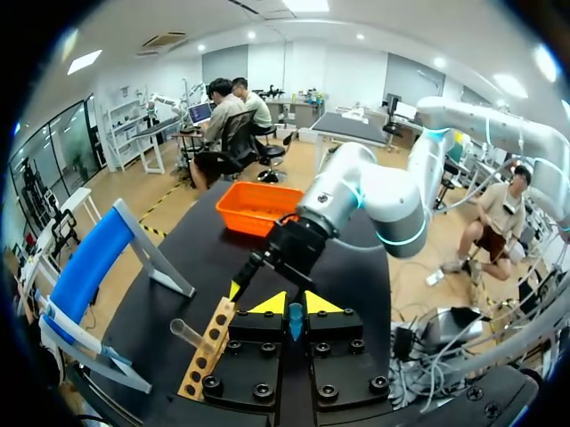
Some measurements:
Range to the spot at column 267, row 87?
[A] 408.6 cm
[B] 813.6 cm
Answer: A
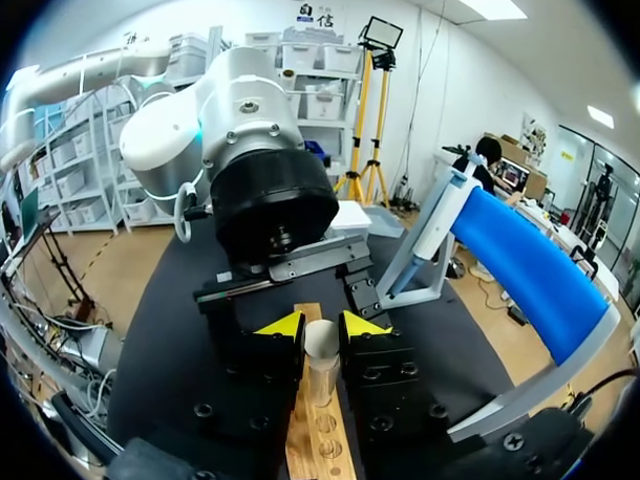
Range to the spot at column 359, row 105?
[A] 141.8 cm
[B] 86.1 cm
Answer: A
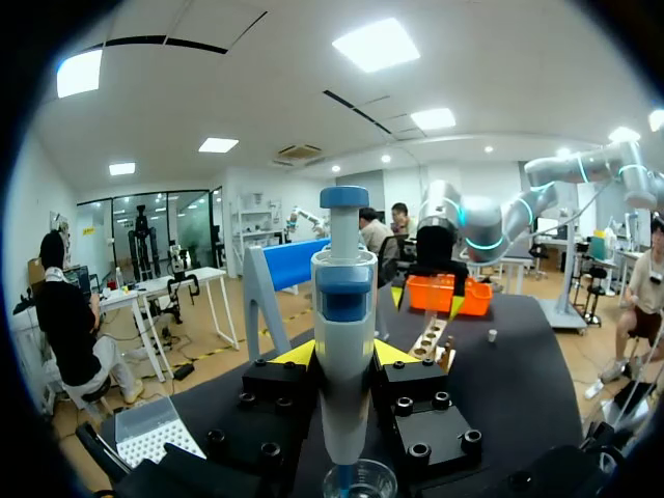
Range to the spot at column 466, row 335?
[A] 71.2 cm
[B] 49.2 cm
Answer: B
